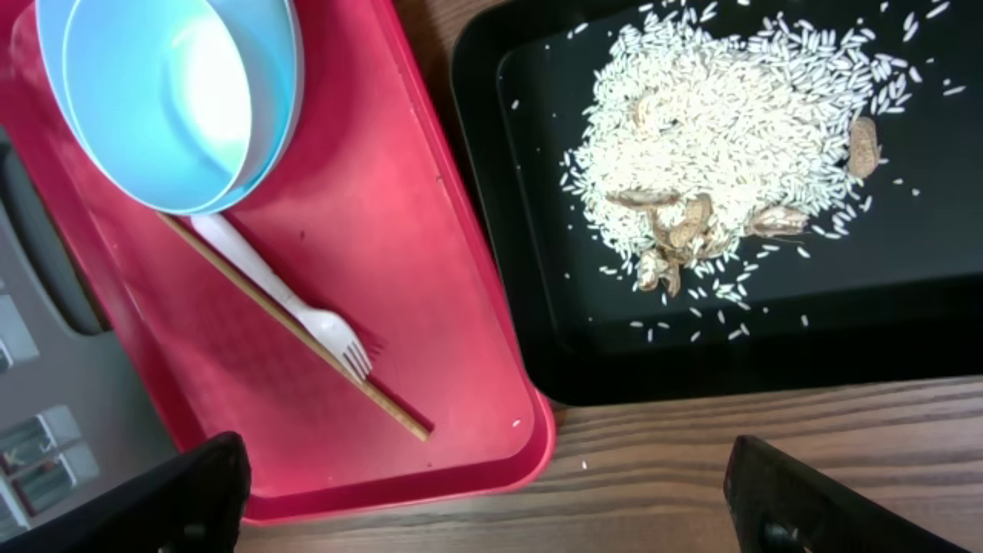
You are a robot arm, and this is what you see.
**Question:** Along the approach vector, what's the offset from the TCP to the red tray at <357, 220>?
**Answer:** 8.3 in

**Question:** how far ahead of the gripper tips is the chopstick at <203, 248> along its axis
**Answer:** 9.3 in

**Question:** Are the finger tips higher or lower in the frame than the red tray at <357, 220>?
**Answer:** Lower

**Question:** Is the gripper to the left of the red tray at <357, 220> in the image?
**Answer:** No

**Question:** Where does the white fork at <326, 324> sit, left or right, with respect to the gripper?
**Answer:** Left

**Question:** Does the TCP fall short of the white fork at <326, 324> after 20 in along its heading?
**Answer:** No

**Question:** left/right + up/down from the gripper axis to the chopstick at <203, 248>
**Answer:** Left: 7.5 in / down: 2.0 in

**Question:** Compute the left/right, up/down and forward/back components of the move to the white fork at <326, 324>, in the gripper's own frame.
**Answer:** Left: 4.1 in / down: 3.5 in / forward: 8.0 in

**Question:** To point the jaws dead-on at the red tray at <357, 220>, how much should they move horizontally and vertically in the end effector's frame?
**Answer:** Left: 3.1 in / down: 0.9 in

